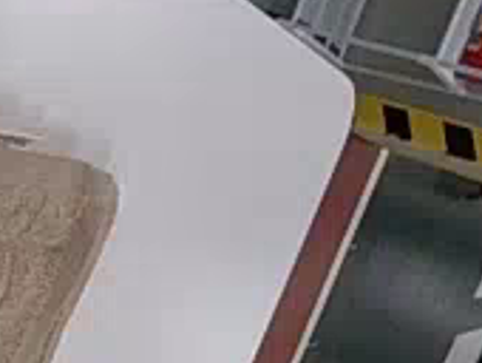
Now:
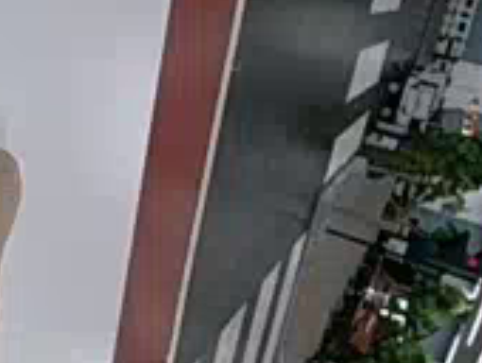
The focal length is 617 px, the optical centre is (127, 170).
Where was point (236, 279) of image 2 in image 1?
out of view
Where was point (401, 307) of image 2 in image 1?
out of view
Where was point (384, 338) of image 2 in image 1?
out of view
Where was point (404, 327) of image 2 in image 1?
out of view
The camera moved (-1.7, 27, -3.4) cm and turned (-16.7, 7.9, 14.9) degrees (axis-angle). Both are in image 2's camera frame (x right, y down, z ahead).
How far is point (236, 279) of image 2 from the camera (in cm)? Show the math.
In image 1: out of view, so can't triangulate
Estimated depth ≈ 462.8 cm
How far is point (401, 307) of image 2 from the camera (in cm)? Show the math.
In image 1: out of view, so can't triangulate
Estimated depth ≈ 1011.7 cm
